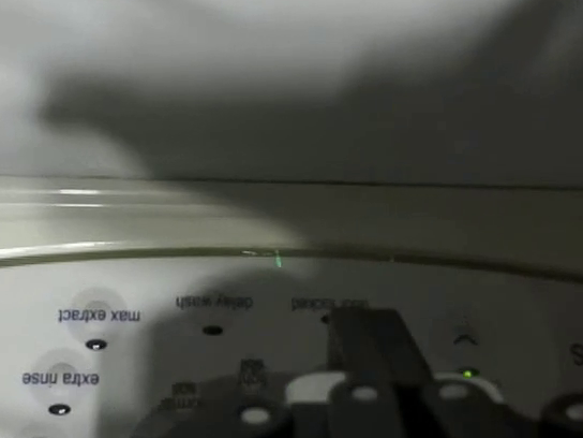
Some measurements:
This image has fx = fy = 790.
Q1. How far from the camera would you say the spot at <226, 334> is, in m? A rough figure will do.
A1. around 0.24 metres

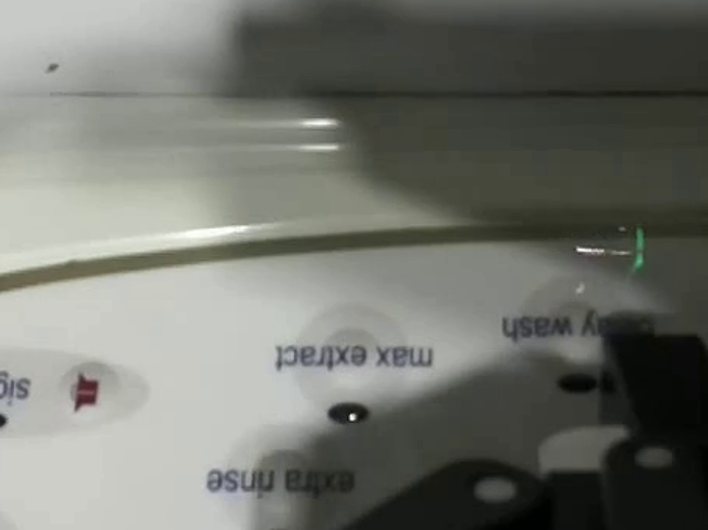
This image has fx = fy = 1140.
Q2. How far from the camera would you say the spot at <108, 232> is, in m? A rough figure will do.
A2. around 0.20 metres

